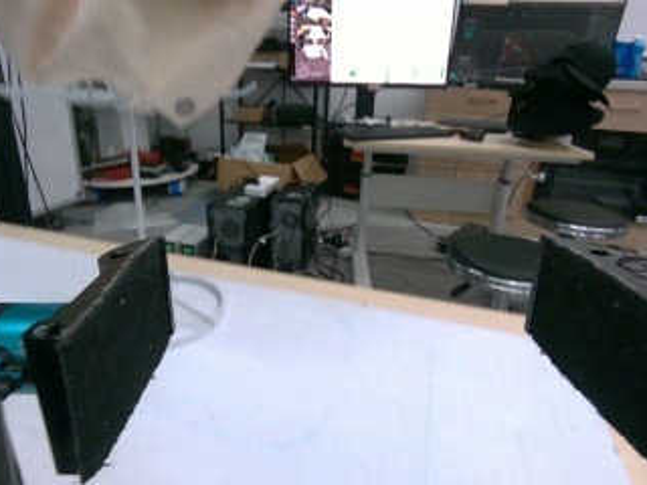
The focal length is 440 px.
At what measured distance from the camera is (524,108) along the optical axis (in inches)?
58.94

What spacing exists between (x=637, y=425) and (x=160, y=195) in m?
3.22

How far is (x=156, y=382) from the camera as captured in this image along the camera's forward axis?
33.4 cm

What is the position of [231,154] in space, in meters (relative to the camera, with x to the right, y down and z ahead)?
(-0.609, -0.580, 2.874)

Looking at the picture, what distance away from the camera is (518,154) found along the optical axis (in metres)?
1.43

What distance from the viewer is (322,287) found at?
1.663ft

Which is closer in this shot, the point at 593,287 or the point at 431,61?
the point at 593,287

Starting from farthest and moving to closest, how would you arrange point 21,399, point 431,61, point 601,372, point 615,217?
point 431,61 > point 615,217 > point 21,399 > point 601,372

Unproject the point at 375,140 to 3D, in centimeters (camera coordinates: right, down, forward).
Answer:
(17.0, -34.0, 147.5)

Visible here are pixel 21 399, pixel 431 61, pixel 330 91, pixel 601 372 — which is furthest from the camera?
pixel 330 91

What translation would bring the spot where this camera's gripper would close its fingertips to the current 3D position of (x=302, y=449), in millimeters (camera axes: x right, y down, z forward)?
(-18, 129, 174)

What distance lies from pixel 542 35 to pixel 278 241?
130.8cm

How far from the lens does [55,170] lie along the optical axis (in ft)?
7.72

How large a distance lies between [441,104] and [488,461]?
2.47 meters

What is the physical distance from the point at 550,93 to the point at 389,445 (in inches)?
57.29

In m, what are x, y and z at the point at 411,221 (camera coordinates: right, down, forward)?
(0.553, -0.134, 2.817)

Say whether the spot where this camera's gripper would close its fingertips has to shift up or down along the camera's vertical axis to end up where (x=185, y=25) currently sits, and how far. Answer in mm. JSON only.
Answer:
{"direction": "up", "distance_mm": 140}

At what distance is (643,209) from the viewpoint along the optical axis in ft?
8.13

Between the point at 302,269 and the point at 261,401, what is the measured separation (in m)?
1.69

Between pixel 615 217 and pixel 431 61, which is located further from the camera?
pixel 431 61

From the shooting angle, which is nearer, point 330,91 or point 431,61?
point 431,61

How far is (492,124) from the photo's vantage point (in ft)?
5.98

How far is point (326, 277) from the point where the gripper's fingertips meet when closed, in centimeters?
186.9

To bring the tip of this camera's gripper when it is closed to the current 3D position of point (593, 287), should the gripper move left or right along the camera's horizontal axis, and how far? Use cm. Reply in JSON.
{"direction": "right", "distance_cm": 4.7}

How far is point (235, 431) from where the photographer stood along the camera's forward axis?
0.30 m

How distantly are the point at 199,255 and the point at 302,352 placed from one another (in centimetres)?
156.1

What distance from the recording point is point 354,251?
2060 mm
